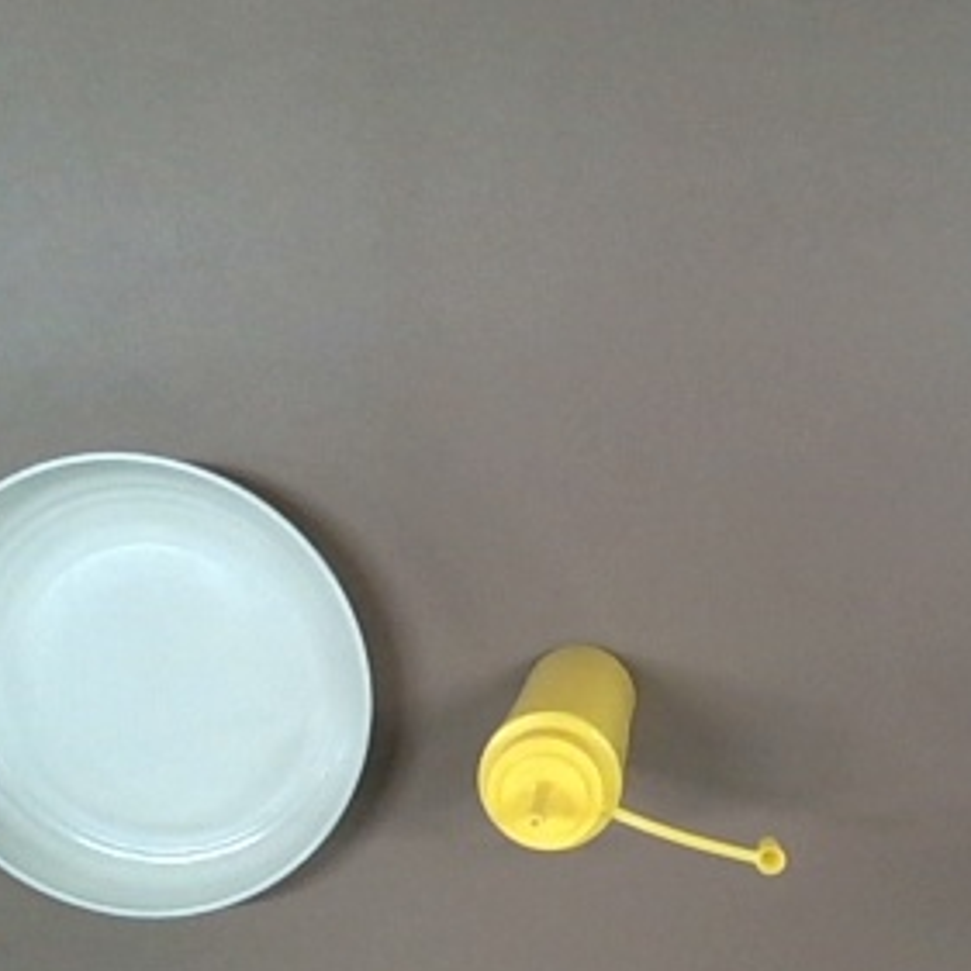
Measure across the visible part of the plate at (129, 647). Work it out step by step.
Actual size ≈ 19.6 cm
Edges: (134, 454), (134, 913)
Size in the image = 913 - 454 = 459 px
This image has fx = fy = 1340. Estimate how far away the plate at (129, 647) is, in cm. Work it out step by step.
Depth = focal length · actual size / size in the image = 1340 · 19.6 / 459 = 57.2 cm
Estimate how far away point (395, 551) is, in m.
0.57
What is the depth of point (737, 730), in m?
0.58
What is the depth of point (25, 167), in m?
0.54
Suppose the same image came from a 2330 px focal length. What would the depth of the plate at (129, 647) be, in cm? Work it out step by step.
Depth = focal length · actual size / size in the image = 2330 · 19.6 / 459 = 99.5 cm
